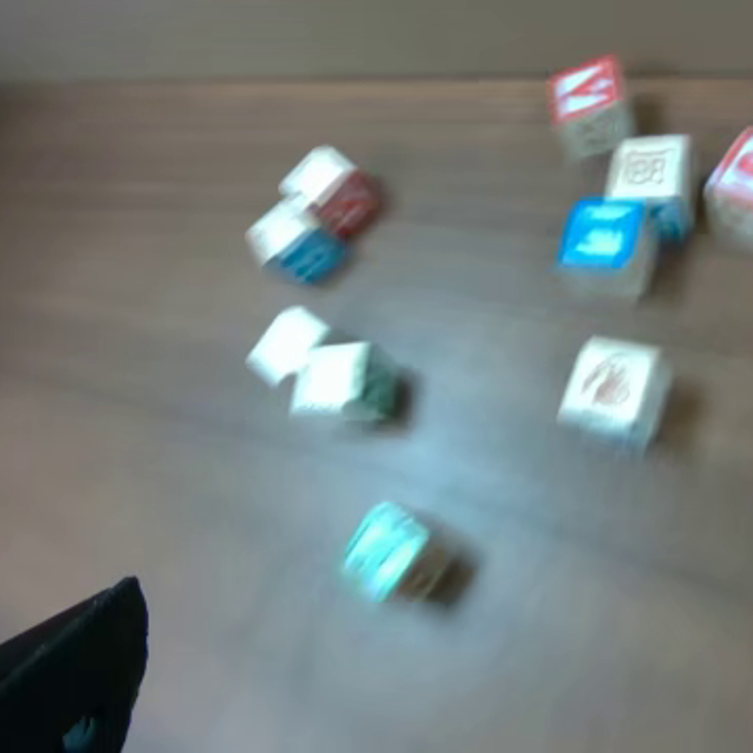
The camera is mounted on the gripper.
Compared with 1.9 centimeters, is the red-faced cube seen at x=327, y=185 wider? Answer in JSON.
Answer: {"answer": true}
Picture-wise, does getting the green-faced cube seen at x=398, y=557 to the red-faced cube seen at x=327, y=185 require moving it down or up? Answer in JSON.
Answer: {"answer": "up"}
